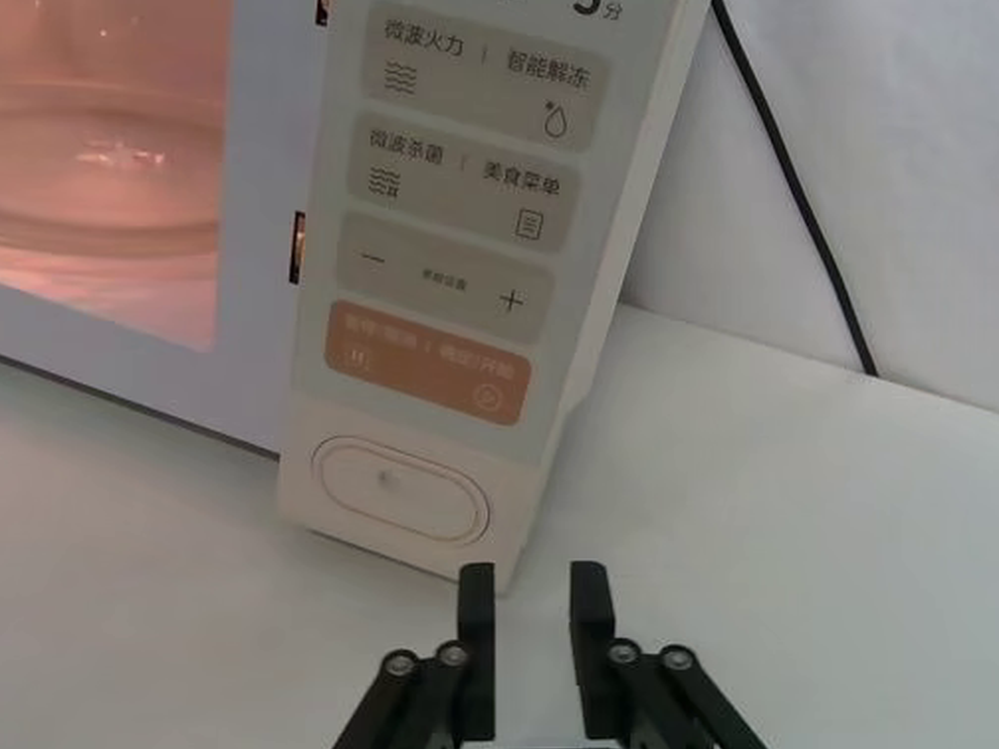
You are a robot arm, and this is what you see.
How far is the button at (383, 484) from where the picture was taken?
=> Approx. 0.241 m.
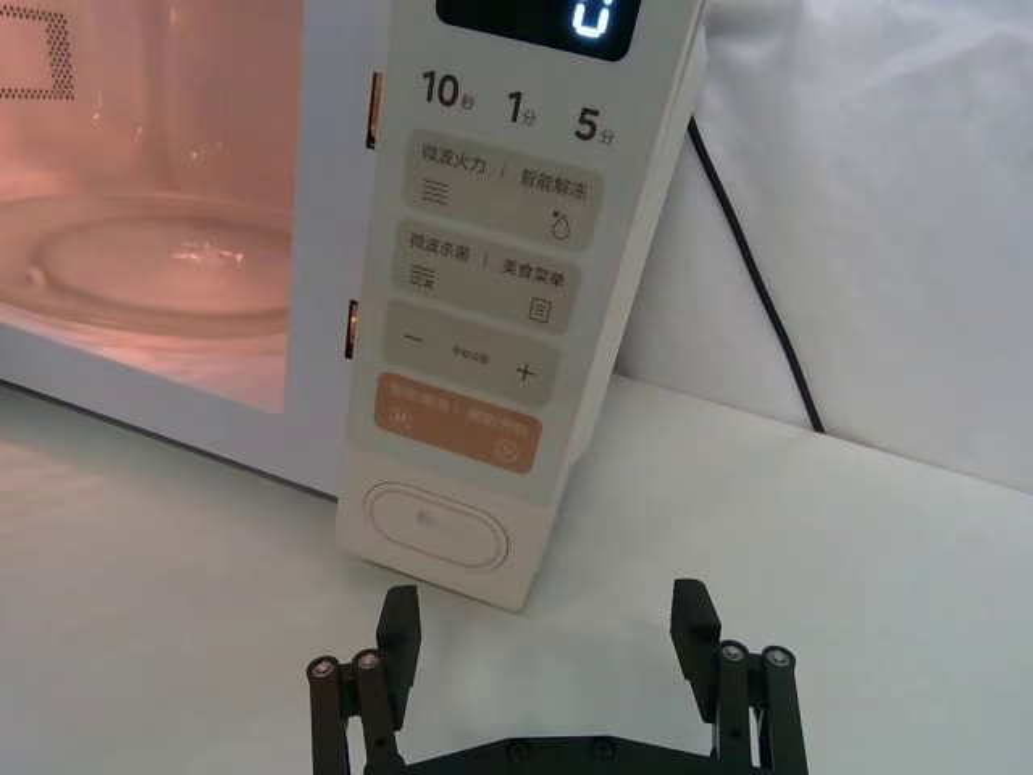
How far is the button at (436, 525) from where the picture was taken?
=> Approx. 0.240 m.
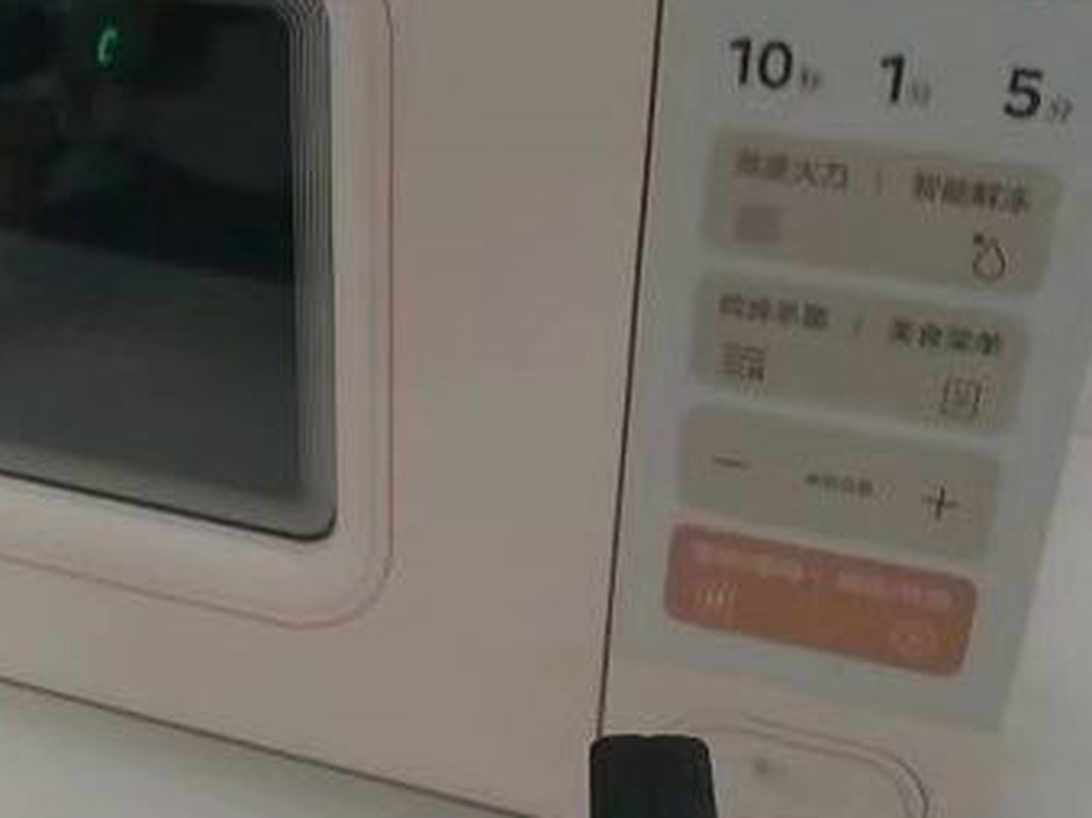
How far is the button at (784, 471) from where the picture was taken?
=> Approx. 0.240 m.
